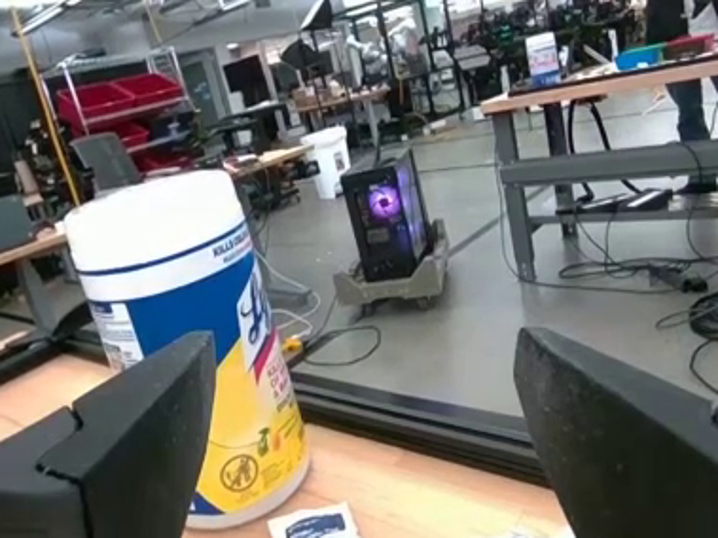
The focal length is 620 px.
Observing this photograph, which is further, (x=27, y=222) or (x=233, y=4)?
(x=233, y=4)

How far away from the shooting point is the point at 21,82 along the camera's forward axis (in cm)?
368.6

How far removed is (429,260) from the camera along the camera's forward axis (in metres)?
2.783

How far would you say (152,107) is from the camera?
3.731 metres

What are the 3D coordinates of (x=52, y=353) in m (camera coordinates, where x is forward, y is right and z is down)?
(0.744, -0.388, 0.107)

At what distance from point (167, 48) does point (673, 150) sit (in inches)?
136.05

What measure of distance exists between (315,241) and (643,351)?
2.284 m

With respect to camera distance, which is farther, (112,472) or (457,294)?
(457,294)

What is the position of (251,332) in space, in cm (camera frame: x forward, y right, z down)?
(37.8, -6.8, 3.9)

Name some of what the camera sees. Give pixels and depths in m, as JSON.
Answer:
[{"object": "canister", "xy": [245, 412], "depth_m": 0.379}]

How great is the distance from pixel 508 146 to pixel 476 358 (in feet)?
3.013

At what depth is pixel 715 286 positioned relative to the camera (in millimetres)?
2316

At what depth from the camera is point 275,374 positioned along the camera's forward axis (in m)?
0.400

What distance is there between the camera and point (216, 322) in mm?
355

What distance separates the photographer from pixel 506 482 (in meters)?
0.386

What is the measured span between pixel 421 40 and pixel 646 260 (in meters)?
2.820

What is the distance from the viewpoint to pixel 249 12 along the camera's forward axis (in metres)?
4.706

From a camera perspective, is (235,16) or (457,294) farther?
(235,16)
